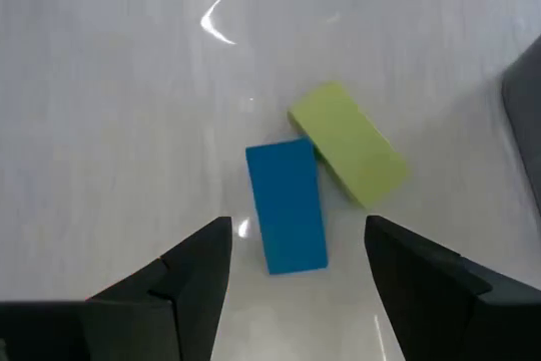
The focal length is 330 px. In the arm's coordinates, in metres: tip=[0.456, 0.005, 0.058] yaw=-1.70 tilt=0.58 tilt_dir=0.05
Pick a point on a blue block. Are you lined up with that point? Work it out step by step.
Blue block: at (287, 220)
Spot straight below the gripper: (309, 239)
Error right in the image ≈ -0.010 m
Error up in the image ≈ 0.009 m
Image right, in the arm's axes = (cos(yaw), sin(yaw)) = (cos(-1.70), sin(-1.70)) = (-0.129, -0.992)
Image up, in the arm's axes = (-sin(yaw), cos(yaw)) = (0.992, -0.129)
Move = error right × image right + error up × image up = -0.010 × (-0.129, -0.992) + 0.009 × (0.992, -0.129) = (0.010, 0.009) m
Goal = tip + move = (0.456, 0.005) + (0.010, 0.009) = (0.466, 0.014) m
Length of the move = √(0.010² + 0.009²) = 0.013 m
Lined up (within 0.02 m)? 0.013 < 0.02, so yes
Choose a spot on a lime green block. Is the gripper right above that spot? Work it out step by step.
Lime green block: at (348, 142)
Spot straight below the gripper: (309, 239)
Error right in the image ≈ 0.018 m
Error up in the image ≈ 0.045 m
Image right, in the arm's axes = (cos(yaw), sin(yaw)) = (cos(-1.70), sin(-1.70)) = (-0.129, -0.992)
Image up, in the arm's axes = (-sin(yaw), cos(yaw)) = (0.992, -0.129)
Move = error right × image right + error up × image up = 0.018 × (-0.129, -0.992) + 0.045 × (0.992, -0.129) = (0.042, -0.024) m
Goal = tip + move = (0.456, 0.005) + (0.042, -0.024) = (0.498, -0.019) m
Length of the move = √(0.042² + (-0.024)²) = 0.048 m
Lined up (within 0.02 m)? 0.048 ≥ 0.02, so no
